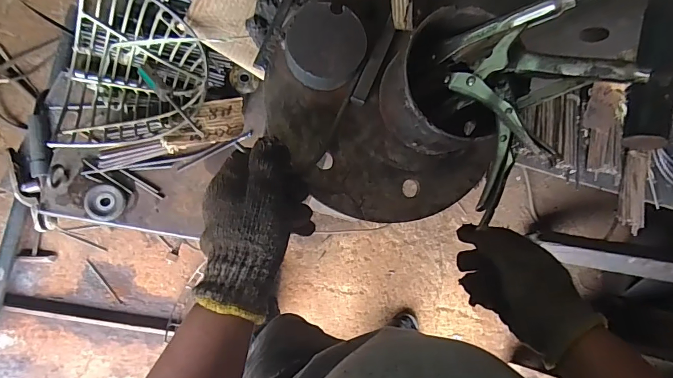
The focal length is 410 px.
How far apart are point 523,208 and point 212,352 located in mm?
1264

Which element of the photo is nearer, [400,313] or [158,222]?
[158,222]

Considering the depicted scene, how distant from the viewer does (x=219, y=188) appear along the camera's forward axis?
0.328m

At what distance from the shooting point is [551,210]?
1.378 meters

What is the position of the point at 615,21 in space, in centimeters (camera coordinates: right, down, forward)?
(30.9, -18.5, 45.3)

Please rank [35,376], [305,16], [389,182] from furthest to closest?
[35,376]
[389,182]
[305,16]

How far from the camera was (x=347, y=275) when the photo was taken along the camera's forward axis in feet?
4.047

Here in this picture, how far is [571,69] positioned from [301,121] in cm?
22.9

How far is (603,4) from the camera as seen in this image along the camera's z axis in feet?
1.442

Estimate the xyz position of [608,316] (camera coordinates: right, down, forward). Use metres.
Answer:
(0.951, 0.445, 1.402)

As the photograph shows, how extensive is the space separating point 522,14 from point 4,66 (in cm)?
132.1

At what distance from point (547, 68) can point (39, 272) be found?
1.266 m

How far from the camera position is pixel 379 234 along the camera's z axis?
1.262m

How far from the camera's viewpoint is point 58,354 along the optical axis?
1089mm

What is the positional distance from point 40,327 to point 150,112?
2.652 feet

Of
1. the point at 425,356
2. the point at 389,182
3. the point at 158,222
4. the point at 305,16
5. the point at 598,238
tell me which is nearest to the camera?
the point at 425,356

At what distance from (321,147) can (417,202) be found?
11.1 cm

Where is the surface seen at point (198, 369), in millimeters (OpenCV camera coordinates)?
(-99, 129, 288)

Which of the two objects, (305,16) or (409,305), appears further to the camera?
(409,305)

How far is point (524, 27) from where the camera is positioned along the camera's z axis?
32.5 centimetres

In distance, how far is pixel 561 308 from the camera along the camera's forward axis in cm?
35.0

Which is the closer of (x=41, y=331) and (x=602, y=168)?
(x=602, y=168)

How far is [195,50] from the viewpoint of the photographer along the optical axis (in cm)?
66.1
